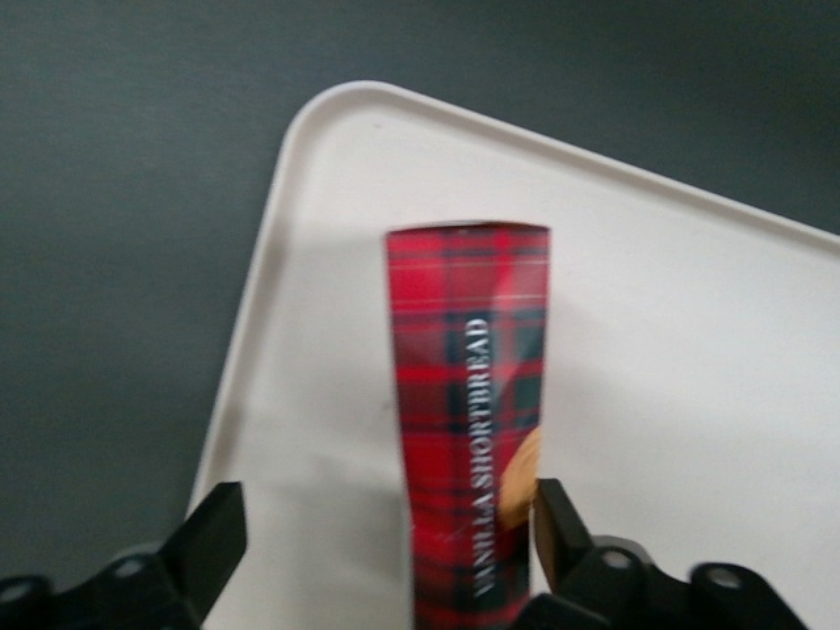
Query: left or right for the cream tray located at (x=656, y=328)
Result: Right
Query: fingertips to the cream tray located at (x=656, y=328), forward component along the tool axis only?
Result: About 7.8 cm
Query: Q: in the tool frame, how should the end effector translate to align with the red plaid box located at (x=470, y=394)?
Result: Right: 2.4 cm, up: 4.0 cm
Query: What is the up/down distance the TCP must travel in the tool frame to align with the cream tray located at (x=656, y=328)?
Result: Up: 3.7 cm
